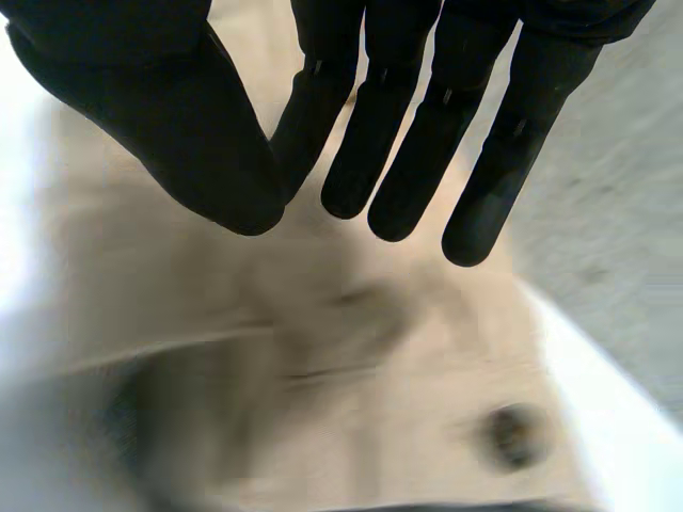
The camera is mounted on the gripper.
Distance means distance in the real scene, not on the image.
| point-to-point distance point <614, 406>–point <552, 181> | 33.0 cm |
| point <666, 365> to point <625, 362> straight line | 4.6 cm |
| closest between point <614, 406> and point <625, 362> | point <614, 406> |
| point <560, 166> / point <558, 170> distance | 0.5 cm |
